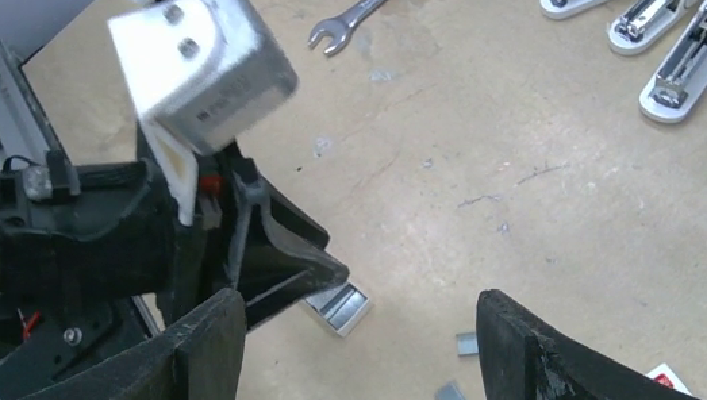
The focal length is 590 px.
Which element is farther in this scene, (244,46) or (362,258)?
(362,258)

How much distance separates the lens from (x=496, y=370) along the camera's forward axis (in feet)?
0.409

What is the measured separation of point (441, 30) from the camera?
17.50 inches

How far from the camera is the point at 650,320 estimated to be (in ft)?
1.030

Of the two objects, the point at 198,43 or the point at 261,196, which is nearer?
the point at 198,43

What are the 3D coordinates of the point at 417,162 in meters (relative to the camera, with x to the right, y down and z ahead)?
(0.044, -0.025, 0.407)

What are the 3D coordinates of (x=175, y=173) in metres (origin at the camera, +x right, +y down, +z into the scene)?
(-0.060, -0.009, 0.199)

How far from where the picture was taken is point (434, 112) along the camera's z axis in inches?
16.46

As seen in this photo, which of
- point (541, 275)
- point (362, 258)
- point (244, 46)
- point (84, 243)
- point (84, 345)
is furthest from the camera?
point (84, 345)

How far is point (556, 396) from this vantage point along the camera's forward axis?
0.281ft

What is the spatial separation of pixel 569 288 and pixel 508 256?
0.134ft

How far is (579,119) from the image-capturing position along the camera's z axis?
1.236 ft

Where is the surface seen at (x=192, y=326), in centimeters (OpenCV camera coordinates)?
(-3.1, 2.5, 11.4)

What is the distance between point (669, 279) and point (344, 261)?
0.651 ft

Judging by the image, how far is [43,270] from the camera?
20.9cm

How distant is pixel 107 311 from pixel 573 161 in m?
0.348

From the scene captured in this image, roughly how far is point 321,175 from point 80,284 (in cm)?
23.3

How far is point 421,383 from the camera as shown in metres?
0.346

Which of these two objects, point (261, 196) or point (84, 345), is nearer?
point (261, 196)

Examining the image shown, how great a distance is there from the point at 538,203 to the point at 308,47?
231 millimetres

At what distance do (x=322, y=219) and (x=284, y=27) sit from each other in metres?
0.185

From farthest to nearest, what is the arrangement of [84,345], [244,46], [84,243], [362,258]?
1. [84,345]
2. [362,258]
3. [84,243]
4. [244,46]

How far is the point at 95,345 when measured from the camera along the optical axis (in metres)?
0.437
